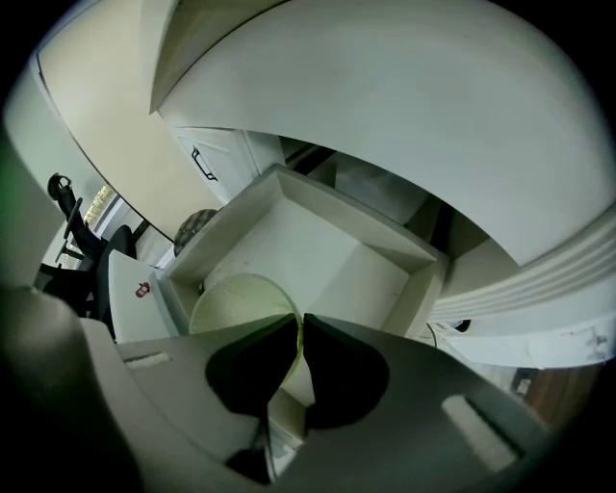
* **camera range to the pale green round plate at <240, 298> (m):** 0.124
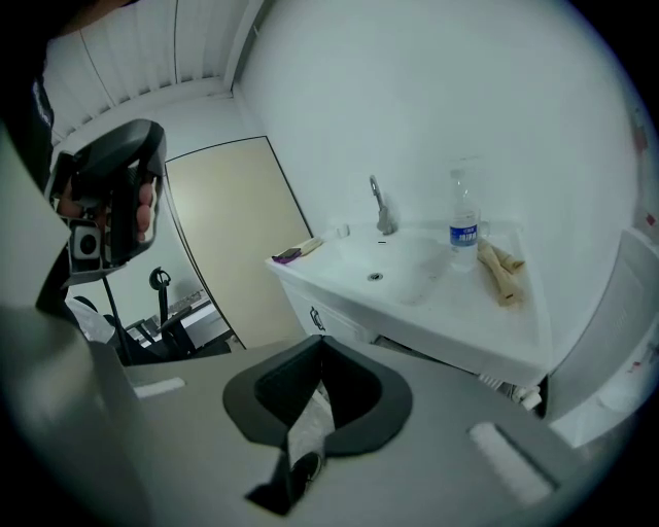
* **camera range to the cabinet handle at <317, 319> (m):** 0.674
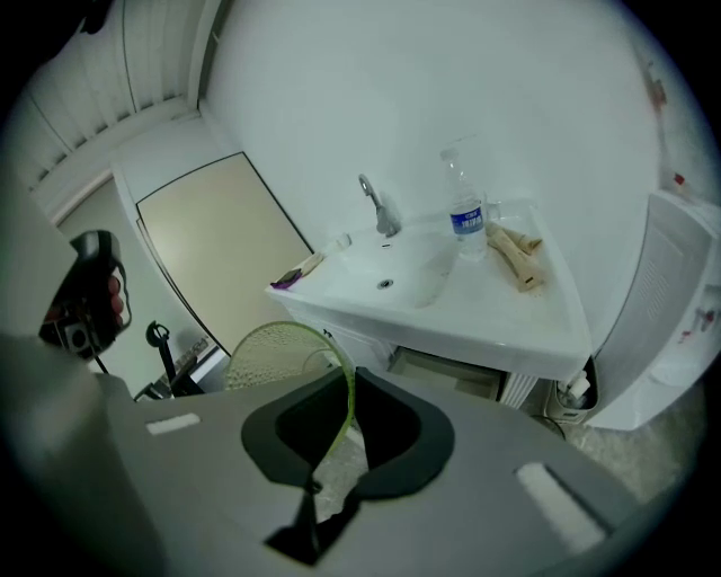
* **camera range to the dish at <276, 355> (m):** 0.125
